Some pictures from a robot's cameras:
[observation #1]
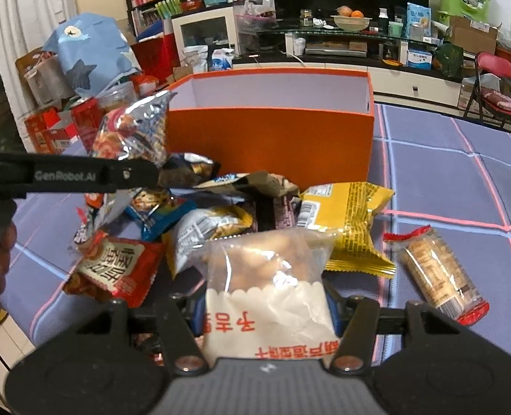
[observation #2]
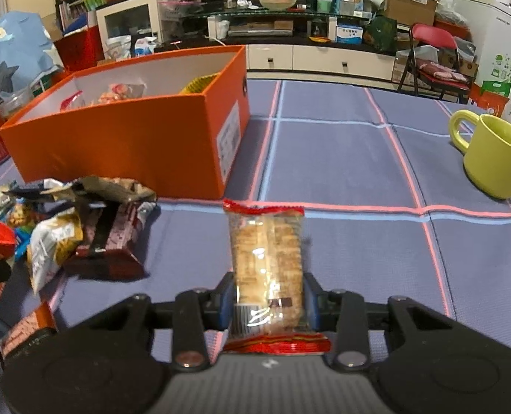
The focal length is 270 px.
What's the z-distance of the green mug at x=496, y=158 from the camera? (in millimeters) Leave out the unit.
209
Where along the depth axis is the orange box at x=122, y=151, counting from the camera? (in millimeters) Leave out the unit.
218
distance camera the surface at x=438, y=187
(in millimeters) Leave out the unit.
248
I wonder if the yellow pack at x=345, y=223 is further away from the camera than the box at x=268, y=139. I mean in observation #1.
no
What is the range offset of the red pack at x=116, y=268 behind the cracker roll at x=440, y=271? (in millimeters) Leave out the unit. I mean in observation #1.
42
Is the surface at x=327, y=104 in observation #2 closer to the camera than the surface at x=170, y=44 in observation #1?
yes
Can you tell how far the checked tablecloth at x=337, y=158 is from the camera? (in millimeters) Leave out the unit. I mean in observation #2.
287
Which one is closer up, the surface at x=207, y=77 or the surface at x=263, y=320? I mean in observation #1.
surface at x=263, y=320
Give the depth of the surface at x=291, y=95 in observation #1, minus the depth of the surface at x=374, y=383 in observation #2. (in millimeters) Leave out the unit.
329
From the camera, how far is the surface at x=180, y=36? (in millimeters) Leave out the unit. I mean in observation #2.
1468
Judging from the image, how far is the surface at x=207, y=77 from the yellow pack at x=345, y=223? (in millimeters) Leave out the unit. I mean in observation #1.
341
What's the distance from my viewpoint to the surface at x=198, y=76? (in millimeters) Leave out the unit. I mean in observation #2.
323
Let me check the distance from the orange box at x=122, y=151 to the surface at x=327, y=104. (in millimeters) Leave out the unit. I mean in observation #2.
302
